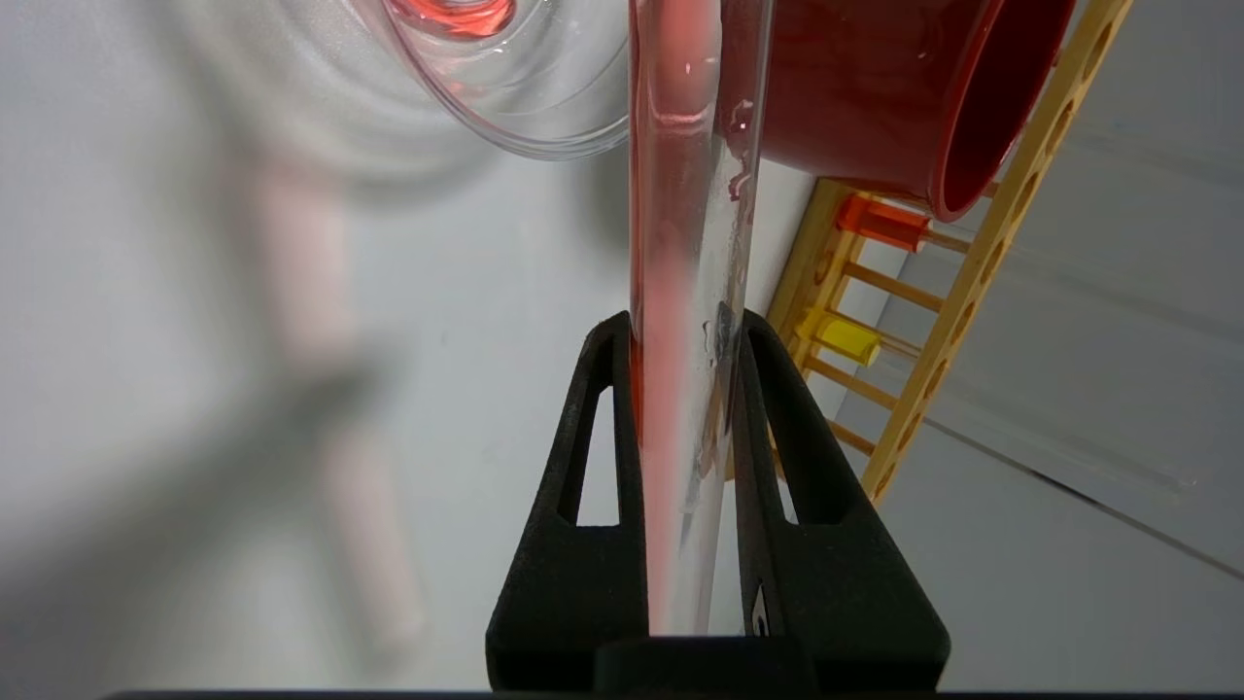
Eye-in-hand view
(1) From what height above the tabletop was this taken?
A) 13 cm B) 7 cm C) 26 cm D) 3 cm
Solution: A
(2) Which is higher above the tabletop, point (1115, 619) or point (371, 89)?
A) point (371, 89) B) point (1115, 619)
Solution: B
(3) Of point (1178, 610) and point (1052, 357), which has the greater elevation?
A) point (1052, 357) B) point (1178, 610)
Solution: B
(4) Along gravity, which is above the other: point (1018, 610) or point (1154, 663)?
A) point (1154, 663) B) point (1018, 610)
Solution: A
